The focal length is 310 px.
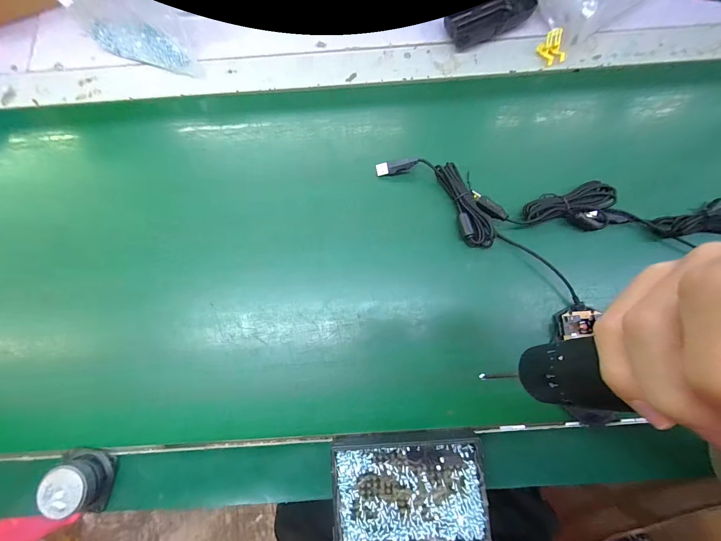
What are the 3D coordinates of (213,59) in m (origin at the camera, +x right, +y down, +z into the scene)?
(-0.186, -0.268, 0.394)

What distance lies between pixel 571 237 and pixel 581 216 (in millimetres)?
101

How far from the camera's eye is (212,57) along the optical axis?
15.49 inches

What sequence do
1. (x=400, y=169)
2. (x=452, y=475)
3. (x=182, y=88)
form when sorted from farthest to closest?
(x=182, y=88) > (x=400, y=169) > (x=452, y=475)

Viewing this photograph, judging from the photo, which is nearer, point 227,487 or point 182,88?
point 227,487

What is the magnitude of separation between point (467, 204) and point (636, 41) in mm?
325

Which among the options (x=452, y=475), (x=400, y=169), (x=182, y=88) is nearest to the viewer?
(x=452, y=475)

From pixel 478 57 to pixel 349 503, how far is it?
519mm

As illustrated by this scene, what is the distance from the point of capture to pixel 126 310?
0.561m

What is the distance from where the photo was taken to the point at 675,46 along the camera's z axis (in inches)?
15.48

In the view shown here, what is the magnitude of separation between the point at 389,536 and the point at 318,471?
0.276 ft

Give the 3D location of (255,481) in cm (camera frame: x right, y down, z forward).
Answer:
(-10.5, 21.0, 30.9)

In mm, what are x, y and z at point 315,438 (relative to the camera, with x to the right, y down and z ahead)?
(-46, 170, 314)

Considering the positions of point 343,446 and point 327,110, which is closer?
point 343,446

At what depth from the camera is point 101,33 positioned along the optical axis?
385 mm

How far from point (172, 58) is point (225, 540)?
1.218 meters

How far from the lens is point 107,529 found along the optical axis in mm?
953

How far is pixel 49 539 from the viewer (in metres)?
0.945

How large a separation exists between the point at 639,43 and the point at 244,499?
70.3cm

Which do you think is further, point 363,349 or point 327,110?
point 327,110

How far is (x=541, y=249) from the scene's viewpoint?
46.6 cm

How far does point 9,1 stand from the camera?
406 millimetres

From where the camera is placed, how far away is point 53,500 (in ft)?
0.899
